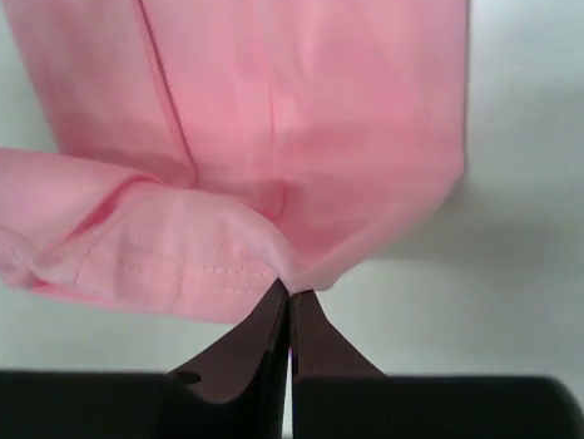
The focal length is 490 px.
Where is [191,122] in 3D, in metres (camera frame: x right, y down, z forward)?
(-0.052, -0.050, 0.259)

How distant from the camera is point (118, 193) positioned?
23.0cm

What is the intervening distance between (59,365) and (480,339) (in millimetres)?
378

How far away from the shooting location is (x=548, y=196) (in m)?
0.21

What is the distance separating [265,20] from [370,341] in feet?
0.59

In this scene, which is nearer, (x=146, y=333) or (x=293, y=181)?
(x=293, y=181)

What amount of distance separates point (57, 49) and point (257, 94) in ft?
0.42

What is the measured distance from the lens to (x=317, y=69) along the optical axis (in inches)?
8.56

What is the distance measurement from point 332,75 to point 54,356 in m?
0.38

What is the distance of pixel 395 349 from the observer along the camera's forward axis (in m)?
0.28

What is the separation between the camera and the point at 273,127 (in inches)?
9.40

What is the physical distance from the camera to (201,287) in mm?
206

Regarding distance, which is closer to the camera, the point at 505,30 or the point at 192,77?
the point at 505,30

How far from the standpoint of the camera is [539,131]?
19.6 centimetres

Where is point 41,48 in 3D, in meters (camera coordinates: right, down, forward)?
(-0.142, -0.097, 0.286)

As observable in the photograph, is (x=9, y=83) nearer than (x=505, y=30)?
No

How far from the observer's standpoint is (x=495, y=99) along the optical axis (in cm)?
19.9

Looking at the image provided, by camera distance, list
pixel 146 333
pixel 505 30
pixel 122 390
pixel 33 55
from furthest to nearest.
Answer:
1. pixel 146 333
2. pixel 33 55
3. pixel 505 30
4. pixel 122 390

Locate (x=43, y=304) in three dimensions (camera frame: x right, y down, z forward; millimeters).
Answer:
(-208, 71, 416)

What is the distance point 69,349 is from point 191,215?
0.29 metres

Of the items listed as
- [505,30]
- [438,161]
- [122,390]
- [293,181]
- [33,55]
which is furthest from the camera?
[33,55]

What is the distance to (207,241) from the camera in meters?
0.20

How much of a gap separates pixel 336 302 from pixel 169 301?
0.10 metres
